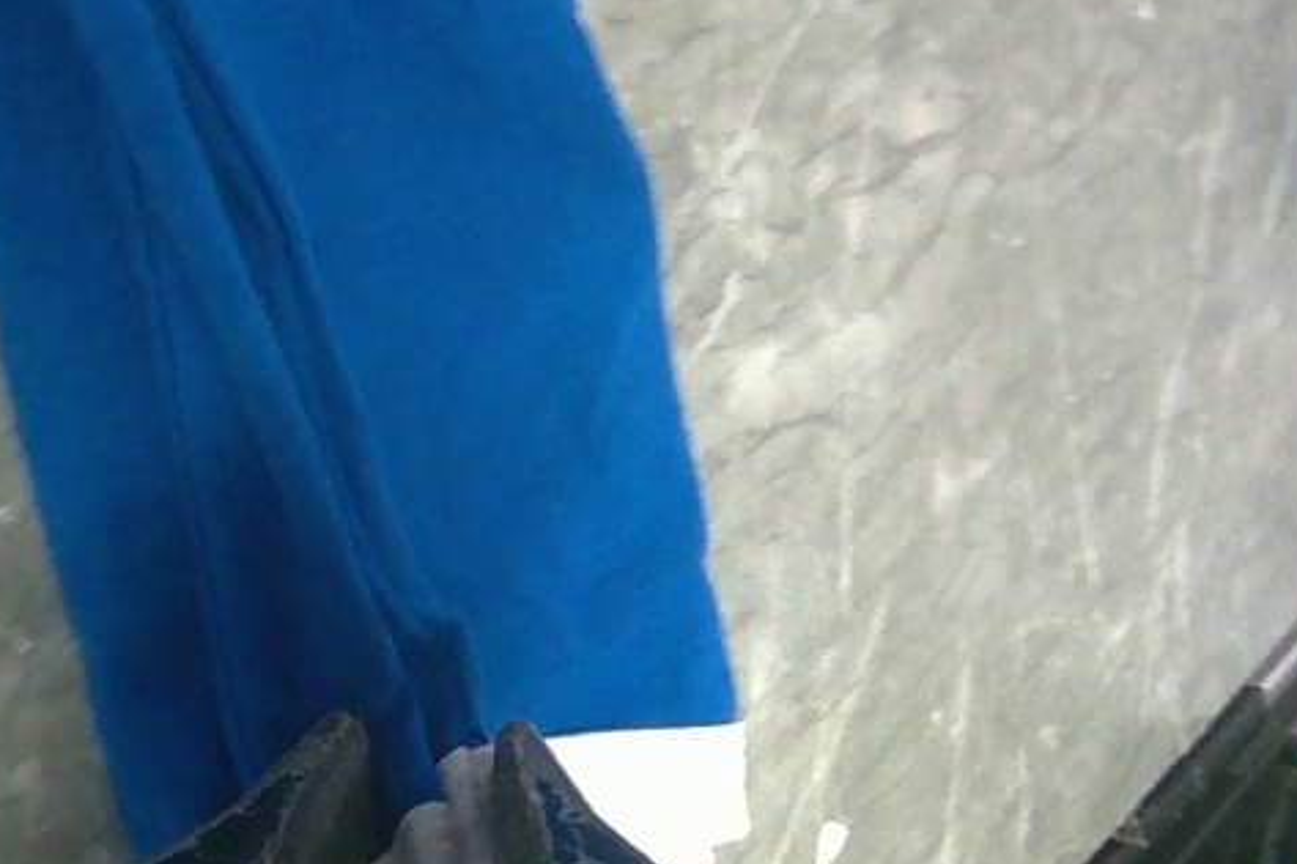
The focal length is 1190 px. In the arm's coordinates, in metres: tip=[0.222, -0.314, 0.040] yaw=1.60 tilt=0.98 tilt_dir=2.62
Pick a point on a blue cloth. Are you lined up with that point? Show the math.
Blue cloth: pixel (305, 185)
Spot straight below the gripper: (420, 733)
Offset right in the picture ≈ -0.007 m
Offset up in the picture ≈ 0.069 m
Picture right, in the arm's axes = (cos(yaw), sin(yaw)) = (cos(1.60), sin(1.60)) = (-0.029, 1.000)
Picture up, in the arm's axes = (-sin(yaw), cos(yaw)) = (-1.000, -0.029)
Move = offset right · picture right + offset up · picture up = -0.007 · (-0.029, 1.000) + 0.069 · (-1.000, -0.029) = (-0.069, -0.009) m
Goal = tip + move = (0.222, -0.314) + (-0.069, -0.009) = (0.153, -0.323) m
Length of the move = √((-0.069)² + (-0.009)²) = 0.070 m
Lined up (within 0.02 m)? 0.070 ≥ 0.02, so no
